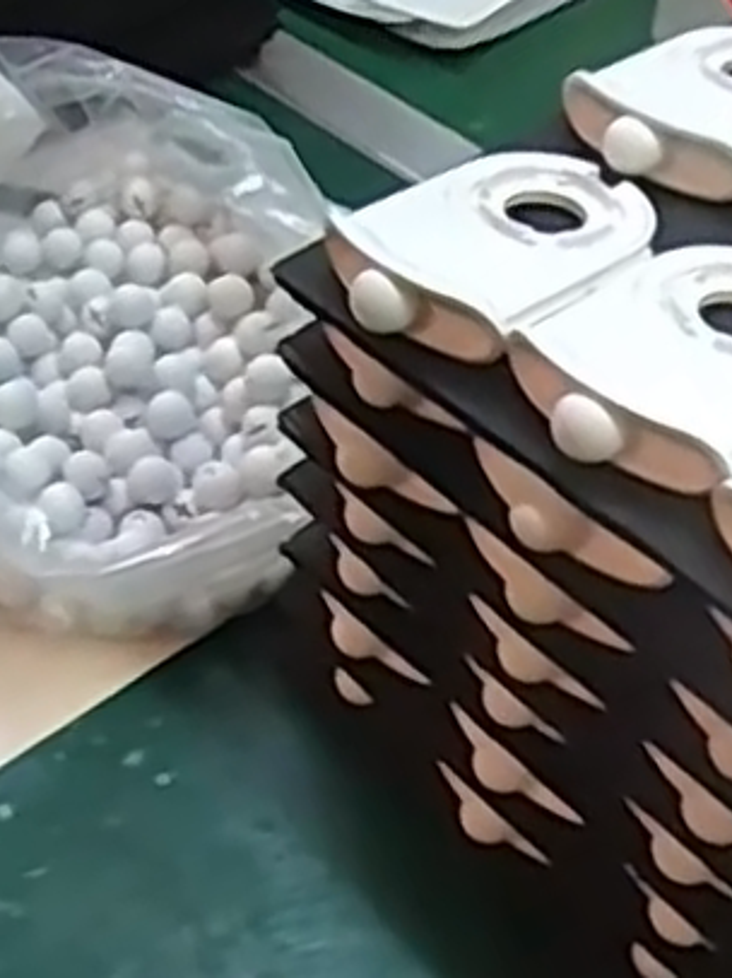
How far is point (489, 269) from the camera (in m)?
0.361
